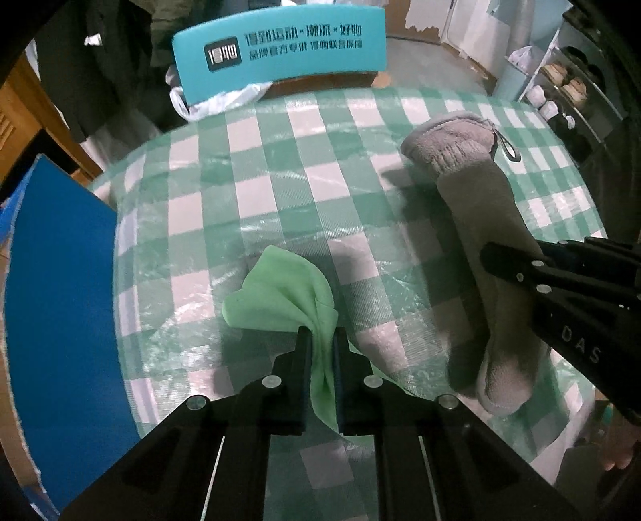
Is the checked desk seen at [280, 192] more distant from the camera than 40 centimeters? Answer in JSON.
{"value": false}
What's the distance between the checked desk seen at [280, 192] and the green cloth seen at [288, 296], in cm? No need to be exact. Answer in JSON.
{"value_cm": 10}
Range to the green cloth seen at [288, 296], in cm? No need to be exact. Answer in JSON.
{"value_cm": 13}
What distance is there between the spot at pixel [210, 330] and the spot at pixel [186, 92], in cm? No need to be exact. Answer in JSON.
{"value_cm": 36}
Say the depth of the spot at pixel [186, 92]. (in cm) No need to be exact. Answer in JSON.
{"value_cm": 27}
Along the viewing direction, how far away is the spot at pixel [114, 193], in cm? No need to be exact. Answer in JSON.
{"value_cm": 18}
